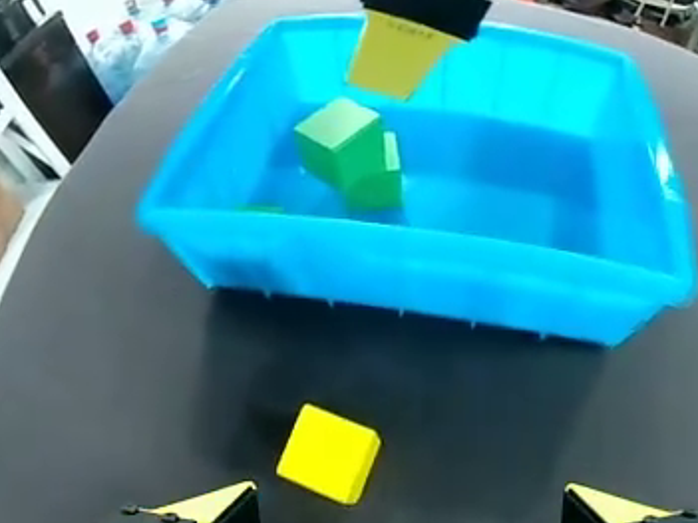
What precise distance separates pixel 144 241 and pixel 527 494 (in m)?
0.266

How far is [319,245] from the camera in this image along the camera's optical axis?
15.9cm

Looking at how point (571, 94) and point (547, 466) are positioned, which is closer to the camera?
point (547, 466)

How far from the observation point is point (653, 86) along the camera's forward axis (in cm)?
28.9

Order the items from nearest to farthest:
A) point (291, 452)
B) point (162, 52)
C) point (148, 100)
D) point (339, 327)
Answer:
point (291, 452)
point (339, 327)
point (148, 100)
point (162, 52)

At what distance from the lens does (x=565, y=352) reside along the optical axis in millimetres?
179

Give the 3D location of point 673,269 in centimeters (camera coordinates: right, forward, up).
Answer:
(11.7, 12.1, 0.3)

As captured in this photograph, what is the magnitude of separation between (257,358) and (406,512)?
10.2cm

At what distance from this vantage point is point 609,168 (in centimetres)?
20.5

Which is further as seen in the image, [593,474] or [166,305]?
[166,305]

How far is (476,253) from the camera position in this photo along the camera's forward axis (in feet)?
0.447

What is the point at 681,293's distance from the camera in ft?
0.372

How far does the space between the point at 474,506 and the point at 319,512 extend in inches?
2.69

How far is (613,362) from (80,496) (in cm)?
29.9

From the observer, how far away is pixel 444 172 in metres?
0.241

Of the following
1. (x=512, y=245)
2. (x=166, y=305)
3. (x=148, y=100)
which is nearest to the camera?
(x=512, y=245)

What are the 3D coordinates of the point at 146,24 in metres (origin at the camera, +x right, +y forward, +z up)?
(-0.784, 1.268, 0.921)

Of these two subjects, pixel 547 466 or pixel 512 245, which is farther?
pixel 547 466

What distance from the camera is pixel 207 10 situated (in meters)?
1.306

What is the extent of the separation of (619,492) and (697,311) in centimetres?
11.8

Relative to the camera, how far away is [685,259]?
11.8cm

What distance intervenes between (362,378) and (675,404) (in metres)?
0.162

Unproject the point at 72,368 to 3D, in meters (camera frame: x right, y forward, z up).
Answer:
(-0.177, 0.216, -0.057)
